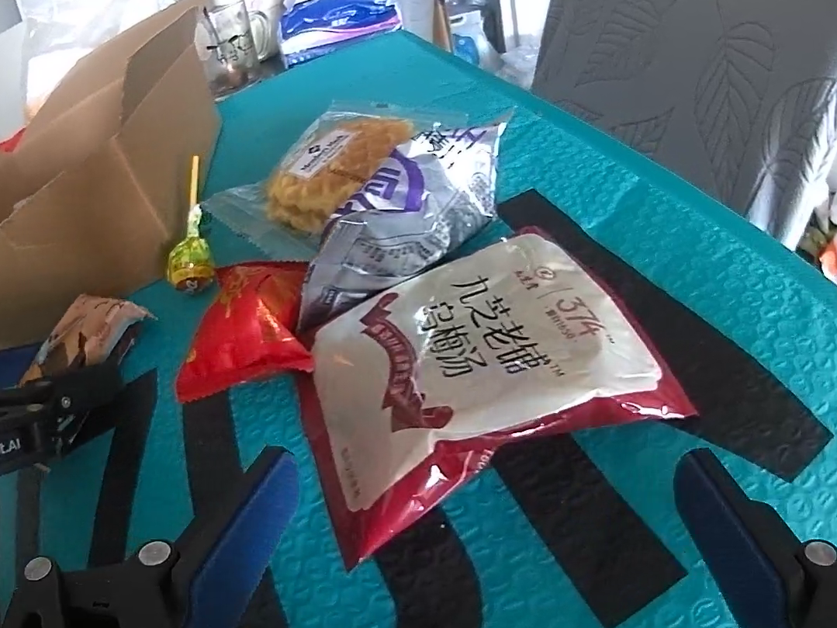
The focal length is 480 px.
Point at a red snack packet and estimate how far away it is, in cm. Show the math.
Location: (504, 345)
Edges: (313, 454), (626, 313)
Apparent span = √((626 - 313)² + (454 - 313)²) = 343 px
Real span ≈ 10.6 cm
Distance = focal length · real span / apparent span = 480 · 10.6 / 343 = 14.8 cm
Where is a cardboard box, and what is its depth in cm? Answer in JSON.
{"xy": [86, 208], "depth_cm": 17.5}
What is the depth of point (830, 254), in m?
1.080
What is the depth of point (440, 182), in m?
0.183
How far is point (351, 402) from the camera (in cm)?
13.4
